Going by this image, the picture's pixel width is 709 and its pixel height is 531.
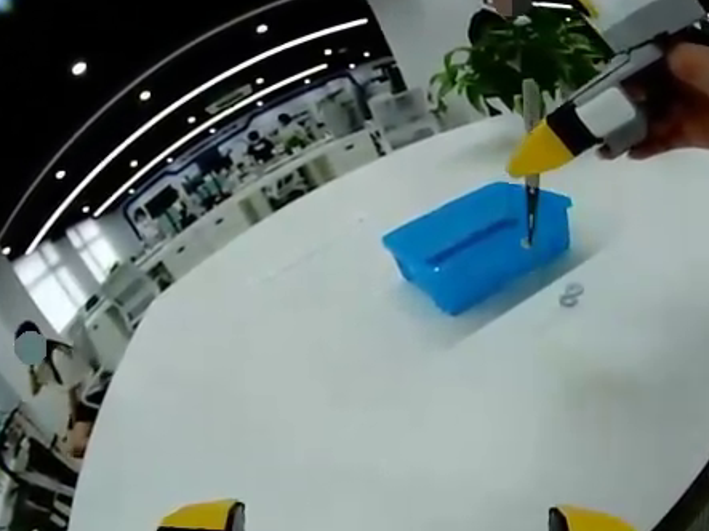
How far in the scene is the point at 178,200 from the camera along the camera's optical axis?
5.027 m

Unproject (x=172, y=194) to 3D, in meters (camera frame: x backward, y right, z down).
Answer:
(-4.970, -3.011, -1.324)

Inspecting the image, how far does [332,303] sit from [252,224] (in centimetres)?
253.1

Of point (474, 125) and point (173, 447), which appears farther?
point (474, 125)

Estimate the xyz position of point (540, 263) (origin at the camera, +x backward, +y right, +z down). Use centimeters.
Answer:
(-29.0, 17.5, -0.9)

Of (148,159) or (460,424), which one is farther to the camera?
(148,159)

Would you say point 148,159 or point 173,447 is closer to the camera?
point 173,447

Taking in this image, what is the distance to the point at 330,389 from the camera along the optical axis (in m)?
0.274

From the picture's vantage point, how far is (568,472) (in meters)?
0.128

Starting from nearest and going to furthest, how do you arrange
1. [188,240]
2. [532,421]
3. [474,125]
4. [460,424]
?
[532,421] → [460,424] → [474,125] → [188,240]

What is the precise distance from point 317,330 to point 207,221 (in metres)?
2.473

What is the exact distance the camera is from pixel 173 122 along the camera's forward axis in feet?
15.603

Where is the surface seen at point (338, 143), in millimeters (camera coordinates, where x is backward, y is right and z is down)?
(-2597, -148, -990)

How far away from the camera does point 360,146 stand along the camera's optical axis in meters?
2.617

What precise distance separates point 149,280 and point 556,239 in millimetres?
2951

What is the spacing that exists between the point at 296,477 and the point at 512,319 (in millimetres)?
209

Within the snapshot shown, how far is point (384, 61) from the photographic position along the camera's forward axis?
16.843 feet

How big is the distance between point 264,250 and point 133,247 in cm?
552.3

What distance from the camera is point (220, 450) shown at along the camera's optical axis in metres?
0.268

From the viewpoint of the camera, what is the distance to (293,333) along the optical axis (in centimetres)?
38.2

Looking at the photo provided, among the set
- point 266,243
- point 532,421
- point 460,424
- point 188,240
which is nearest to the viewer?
point 532,421

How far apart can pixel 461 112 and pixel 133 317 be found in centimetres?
328.7

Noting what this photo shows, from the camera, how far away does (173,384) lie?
0.429 m
